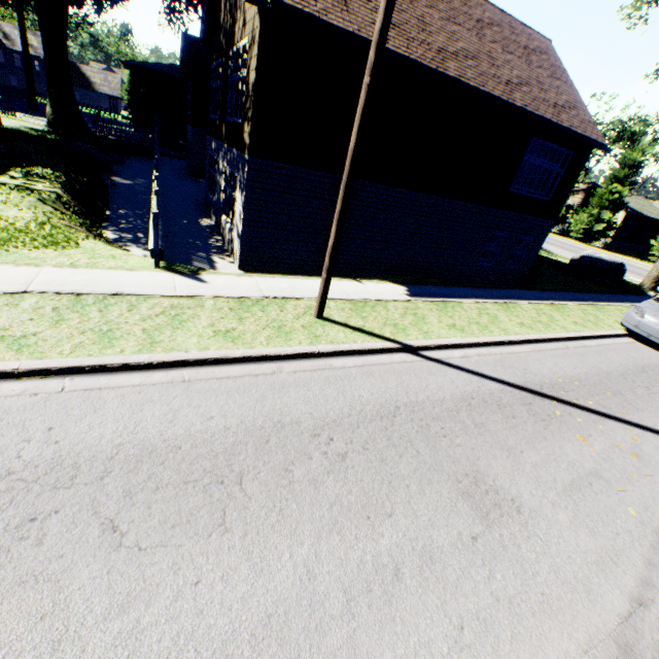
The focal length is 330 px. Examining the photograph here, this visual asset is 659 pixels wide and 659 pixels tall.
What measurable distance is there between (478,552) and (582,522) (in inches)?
63.1

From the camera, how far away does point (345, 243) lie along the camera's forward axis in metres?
12.3

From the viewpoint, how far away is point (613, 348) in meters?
9.47

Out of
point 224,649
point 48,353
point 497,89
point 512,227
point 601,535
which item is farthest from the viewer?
point 512,227

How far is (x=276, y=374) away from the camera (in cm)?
511

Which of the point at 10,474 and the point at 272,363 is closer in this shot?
the point at 10,474

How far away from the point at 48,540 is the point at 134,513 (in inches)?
23.1

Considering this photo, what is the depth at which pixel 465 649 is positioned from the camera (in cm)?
258

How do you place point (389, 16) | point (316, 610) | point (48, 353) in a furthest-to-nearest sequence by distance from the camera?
point (389, 16) > point (48, 353) > point (316, 610)

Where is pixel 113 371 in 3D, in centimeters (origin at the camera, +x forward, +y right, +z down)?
(442, -289, 56)

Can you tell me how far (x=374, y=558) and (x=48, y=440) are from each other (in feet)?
11.3

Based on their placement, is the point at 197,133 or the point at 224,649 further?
the point at 197,133

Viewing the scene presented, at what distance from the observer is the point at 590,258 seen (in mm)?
20766

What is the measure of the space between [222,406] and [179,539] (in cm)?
167

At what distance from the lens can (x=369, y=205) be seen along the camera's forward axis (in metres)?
11.9

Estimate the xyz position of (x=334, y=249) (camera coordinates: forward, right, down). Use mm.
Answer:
(6121, 86, -1482)

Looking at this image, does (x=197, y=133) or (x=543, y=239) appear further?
(x=197, y=133)

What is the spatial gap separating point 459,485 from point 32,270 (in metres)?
7.90

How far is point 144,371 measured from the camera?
14.9 feet

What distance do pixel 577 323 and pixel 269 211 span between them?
1040 centimetres

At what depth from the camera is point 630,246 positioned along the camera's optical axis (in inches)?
1679

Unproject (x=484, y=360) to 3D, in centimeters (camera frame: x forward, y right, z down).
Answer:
(703, 331, 67)

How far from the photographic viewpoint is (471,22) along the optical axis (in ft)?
42.4
